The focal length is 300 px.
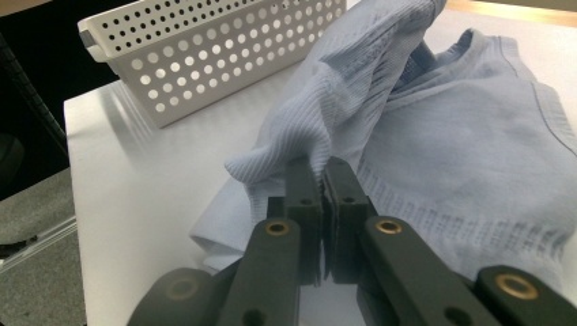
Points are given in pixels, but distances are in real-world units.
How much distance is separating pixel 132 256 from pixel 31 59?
119.0 cm

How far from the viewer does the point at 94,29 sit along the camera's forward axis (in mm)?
392

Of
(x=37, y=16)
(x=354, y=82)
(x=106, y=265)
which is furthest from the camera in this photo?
(x=37, y=16)

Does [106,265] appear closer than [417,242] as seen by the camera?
No

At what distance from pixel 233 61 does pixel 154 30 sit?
200mm

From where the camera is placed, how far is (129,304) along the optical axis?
6.99 inches

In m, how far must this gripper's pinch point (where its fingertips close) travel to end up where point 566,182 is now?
0.116

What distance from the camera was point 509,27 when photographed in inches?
13.06

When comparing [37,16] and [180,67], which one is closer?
[180,67]

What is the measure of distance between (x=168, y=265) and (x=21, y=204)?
1.740 m

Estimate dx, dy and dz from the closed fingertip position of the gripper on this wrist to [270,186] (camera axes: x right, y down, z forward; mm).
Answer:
(-16, 4, 13)

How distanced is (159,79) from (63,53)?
1070 millimetres

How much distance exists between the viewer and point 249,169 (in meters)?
0.116

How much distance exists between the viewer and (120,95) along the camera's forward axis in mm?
393

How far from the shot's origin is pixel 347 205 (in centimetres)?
7.7

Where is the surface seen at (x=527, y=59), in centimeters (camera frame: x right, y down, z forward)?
(23.1, -10.0, 28.3)

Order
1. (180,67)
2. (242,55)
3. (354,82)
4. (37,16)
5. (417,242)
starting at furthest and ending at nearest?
1. (37,16)
2. (242,55)
3. (180,67)
4. (354,82)
5. (417,242)

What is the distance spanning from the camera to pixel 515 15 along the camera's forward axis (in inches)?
14.59

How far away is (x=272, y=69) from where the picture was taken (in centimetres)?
34.8

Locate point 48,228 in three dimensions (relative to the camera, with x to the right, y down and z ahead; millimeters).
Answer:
(-1031, 286, 1262)

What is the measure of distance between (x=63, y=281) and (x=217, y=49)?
3.862 ft

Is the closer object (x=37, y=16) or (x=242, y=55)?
(x=242, y=55)

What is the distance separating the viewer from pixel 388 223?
0.073 meters

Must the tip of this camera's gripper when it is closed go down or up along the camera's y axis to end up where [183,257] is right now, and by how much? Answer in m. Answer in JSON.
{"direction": "down", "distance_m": 0.056}

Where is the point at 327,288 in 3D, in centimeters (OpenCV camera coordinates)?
(2.2, 7.0, 16.3)

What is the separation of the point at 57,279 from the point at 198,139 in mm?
1166

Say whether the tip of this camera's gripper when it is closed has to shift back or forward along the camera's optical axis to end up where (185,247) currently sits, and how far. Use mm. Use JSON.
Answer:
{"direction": "forward", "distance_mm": 86}
